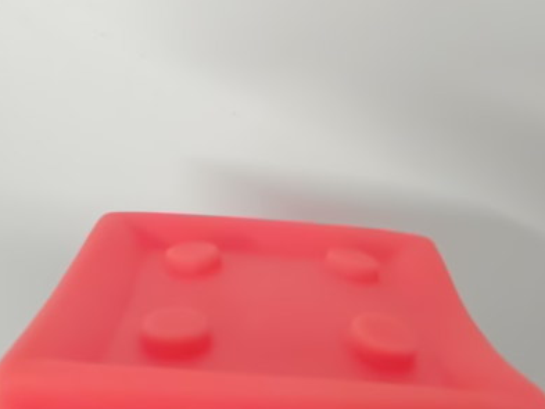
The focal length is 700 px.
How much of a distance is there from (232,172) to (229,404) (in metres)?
0.09

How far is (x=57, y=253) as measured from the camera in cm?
16.5

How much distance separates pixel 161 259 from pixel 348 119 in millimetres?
72

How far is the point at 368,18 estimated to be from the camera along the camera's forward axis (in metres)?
0.15

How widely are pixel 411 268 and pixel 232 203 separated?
65 mm

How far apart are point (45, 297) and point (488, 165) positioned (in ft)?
0.36

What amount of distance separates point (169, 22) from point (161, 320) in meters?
0.09

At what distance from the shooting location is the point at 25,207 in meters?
0.16

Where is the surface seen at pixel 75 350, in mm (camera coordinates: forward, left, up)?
(76, 21, -16)

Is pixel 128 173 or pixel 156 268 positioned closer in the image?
pixel 156 268

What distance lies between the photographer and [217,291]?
0.09 m

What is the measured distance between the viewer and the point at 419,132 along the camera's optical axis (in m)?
0.16

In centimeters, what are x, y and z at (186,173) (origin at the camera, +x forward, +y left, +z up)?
(16.1, 2.0, 0.7)

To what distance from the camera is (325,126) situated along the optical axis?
15.8 centimetres

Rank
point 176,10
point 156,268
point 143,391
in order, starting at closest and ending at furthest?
point 143,391 < point 156,268 < point 176,10

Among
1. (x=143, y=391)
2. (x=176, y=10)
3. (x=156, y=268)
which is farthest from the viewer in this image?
(x=176, y=10)

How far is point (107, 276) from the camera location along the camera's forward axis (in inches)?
3.62

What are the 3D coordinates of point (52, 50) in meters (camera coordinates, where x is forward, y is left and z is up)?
(0.154, 0.048, 0.033)

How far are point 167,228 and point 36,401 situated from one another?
0.131 feet

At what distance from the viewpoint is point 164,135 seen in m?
0.16

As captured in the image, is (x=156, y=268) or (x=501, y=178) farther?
(x=501, y=178)

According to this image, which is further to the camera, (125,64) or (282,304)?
(125,64)

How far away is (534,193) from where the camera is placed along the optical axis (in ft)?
0.53
